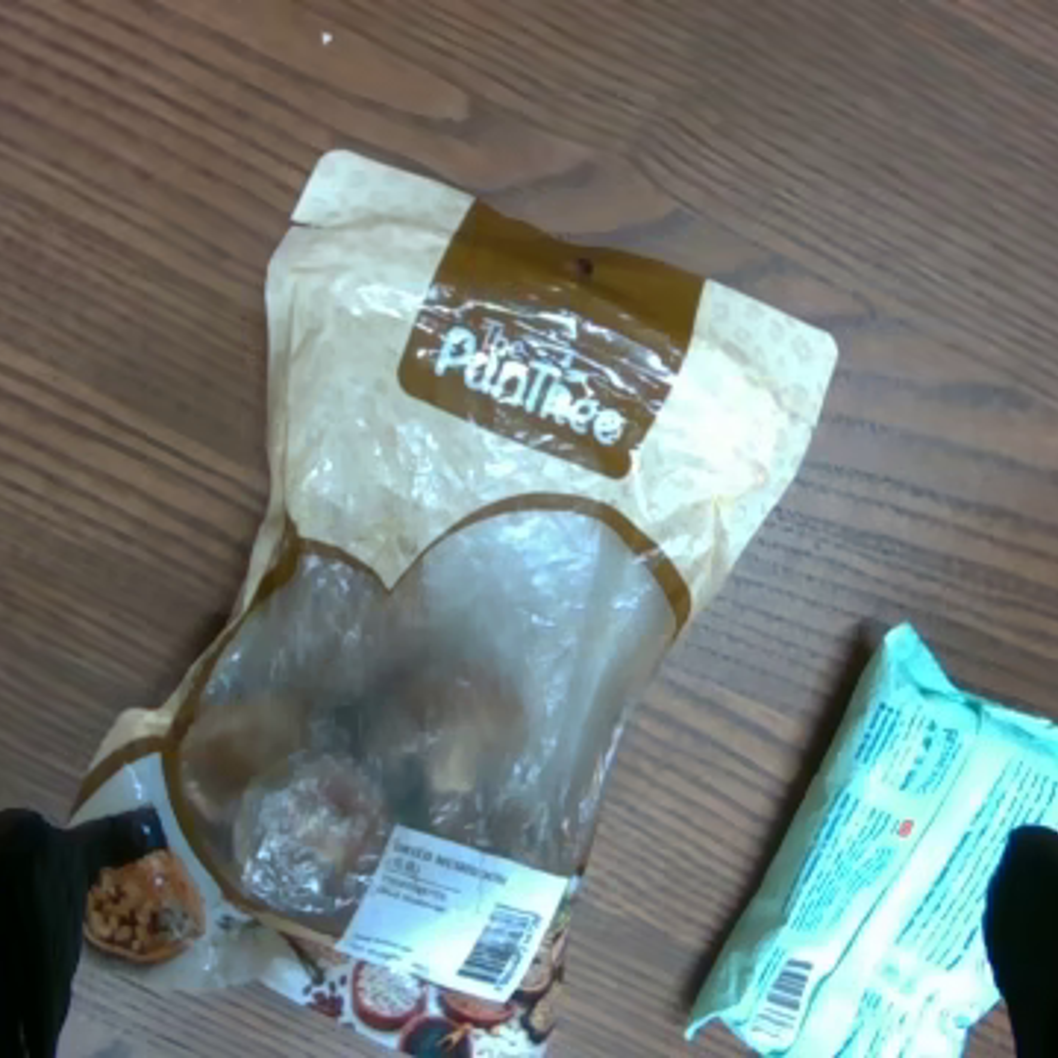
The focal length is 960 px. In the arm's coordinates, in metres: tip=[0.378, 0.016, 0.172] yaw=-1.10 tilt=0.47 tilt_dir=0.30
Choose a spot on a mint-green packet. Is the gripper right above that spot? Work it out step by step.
Mint-green packet: pixel (853, 974)
Spot straight below the gripper: (471, 669)
Error right in the image ≈ 0.105 m
Error up in the image ≈ -0.086 m
Image right, in the arm's axes = (cos(yaw), sin(yaw)) = (cos(-1.10), sin(-1.10)) = (0.454, -0.891)
Image up, in the arm's axes = (-sin(yaw), cos(yaw)) = (0.891, 0.454)
Move = error right × image right + error up × image up = 0.105 × (0.454, -0.891) + (-0.086) × (0.891, 0.454) = (-0.029, -0.133) m
Goal = tip + move = (0.378, 0.016) + (-0.029, -0.133) = (0.349, -0.117) m
Length of the move = √((-0.029)² + (-0.133)²) = 0.136 m
Lined up (within 0.02 m)? 0.136 ≥ 0.02, so no
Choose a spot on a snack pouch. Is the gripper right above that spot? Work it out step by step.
Snack pouch: pixel (545, 401)
Spot straight below the gripper: (471, 669)
Error right in the image ≈ 0.018 m
Error up in the image ≈ 0.069 m
Image right, in the arm's axes = (cos(yaw), sin(yaw)) = (cos(-1.10), sin(-1.10)) = (0.454, -0.891)
Image up, in the arm's axes = (-sin(yaw), cos(yaw)) = (0.891, 0.454)
Move = error right × image right + error up × image up = 0.018 × (0.454, -0.891) + 0.069 × (0.891, 0.454) = (0.070, 0.015) m
Goal = tip + move = (0.378, 0.016) + (0.070, 0.015) = (0.448, 0.031) m
Length of the move = √(0.070² + 0.015²) = 0.072 m
Lined up (within 0.02 m)? 0.072 ≥ 0.02, so no
